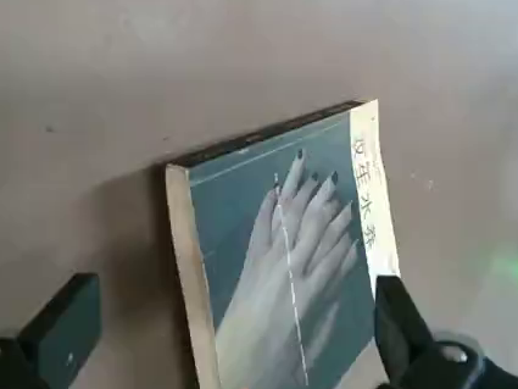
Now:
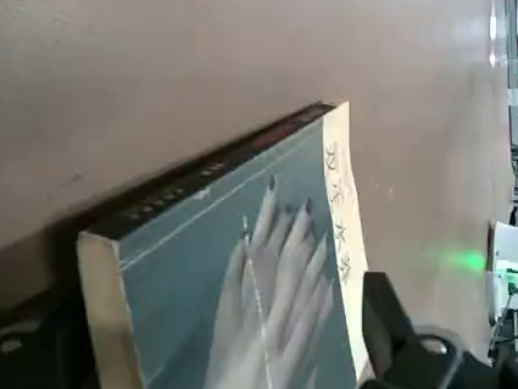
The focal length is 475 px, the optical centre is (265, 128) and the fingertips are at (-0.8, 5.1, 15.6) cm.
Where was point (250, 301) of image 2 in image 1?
[279, 232]
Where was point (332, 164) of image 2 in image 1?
[359, 148]
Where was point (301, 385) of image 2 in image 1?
[323, 311]
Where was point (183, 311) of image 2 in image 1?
[227, 220]
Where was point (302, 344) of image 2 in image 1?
[325, 279]
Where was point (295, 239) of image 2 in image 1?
[320, 199]
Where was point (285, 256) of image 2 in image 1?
[311, 210]
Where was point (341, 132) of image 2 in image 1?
[370, 124]
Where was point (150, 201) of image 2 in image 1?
[209, 152]
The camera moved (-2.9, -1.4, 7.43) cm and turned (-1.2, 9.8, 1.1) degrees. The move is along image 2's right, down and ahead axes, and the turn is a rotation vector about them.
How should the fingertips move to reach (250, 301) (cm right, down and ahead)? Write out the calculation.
In image 1: (279, 232)
Lens distortion: small
Corrected for the turn = (279, 232) rotated by (1.2, -9.8, -1.1) degrees = (199, 223)
Disparity in y = 223 - 301 = -78 px
Pixels from centre = 223 - 128 = 95 px
Depth = (focal length * move down - pixels from centre * move ahead) / disparity = (475 * (-1.4) - 95 * 7.43) / (-78) = (-665 - 705.85) / (-78) = -1370.85 / (-78) = 17.6 cm
Right of the camera = (x - centre x) * depth / focal length = (250 - 265) * 17.6 / 475 = -0.6 cm
Down from the camera = (y - centre y) * depth / focal length = (301 - 128) * 17.6 / 475 = 6.4 cm
Offset = (right, down, depth) - fingertips = (-0.6, 6.4, 17.6) - (-0.8, 5.1, 15.6) = (0.2, 1.3, 2.0) cm
Between the fingers? no
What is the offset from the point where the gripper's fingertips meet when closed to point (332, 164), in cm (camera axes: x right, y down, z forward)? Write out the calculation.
In image 1: (359, 148)
Lens distortion: small
Corrected for the turn = (359, 148) rotated by (1.2, -9.8, -1.1) degrees = (277, 137)
Disparity in x = 277 - 332 = -55 px
Pixels from centre = 277 - 265 = 12 px
Depth = (focal length * move right - pixels from centre * move ahead) / disparity = (475 * (-2.9) - 12 * 7.43) / (-55) = (-1377.5 - 89.16) / (-55) = -1466.66 / (-55) = 26.7 cm
Right of the camera = (x - centre x) * depth / focal length = (332 - 265) * 26.7 / 475 = 3.8 cm
Down from the camera = (y - centre y) * depth / focal length = (164 - 128) * 26.7 / 475 = 2.0 cm
Offset = (right, down, depth) - fingertips = (3.8, 2.0, 26.7) - (-0.8, 5.1, 15.6) = (4.6, -3.1, 11.1) cm
Between the fingers? no
